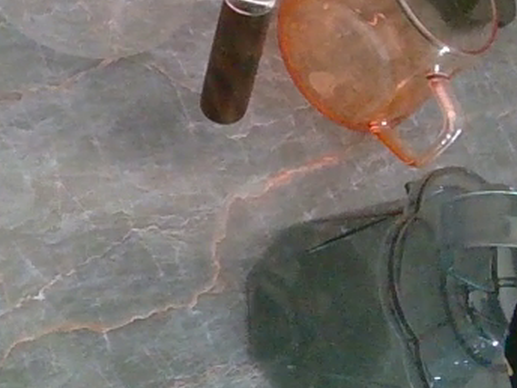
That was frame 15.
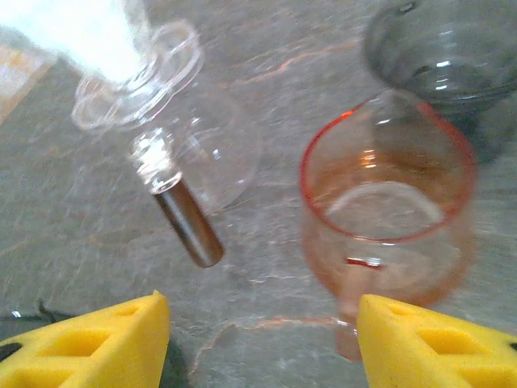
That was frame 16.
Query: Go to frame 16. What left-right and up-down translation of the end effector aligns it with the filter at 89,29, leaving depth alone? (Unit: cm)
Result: left: 8.5cm, then up: 7.7cm
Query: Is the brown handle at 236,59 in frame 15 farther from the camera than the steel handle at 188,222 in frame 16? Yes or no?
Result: yes
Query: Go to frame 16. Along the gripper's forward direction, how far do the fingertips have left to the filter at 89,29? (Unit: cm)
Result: 10.5cm
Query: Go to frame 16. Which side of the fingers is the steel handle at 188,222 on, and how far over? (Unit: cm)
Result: left: 4.5cm
